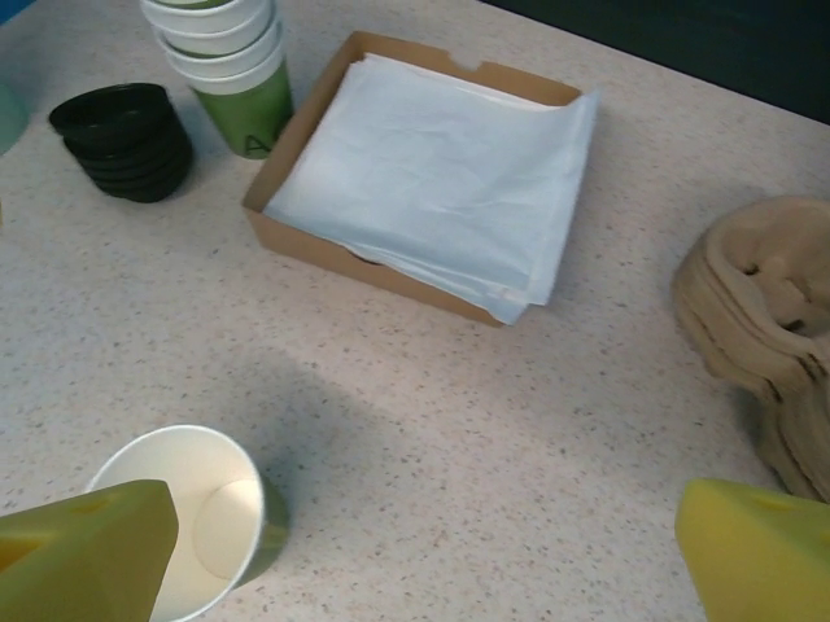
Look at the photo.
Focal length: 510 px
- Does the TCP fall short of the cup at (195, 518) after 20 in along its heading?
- no
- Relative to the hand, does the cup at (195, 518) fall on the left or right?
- left
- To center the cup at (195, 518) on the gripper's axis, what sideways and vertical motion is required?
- left 5.9 in, then down 7.7 in
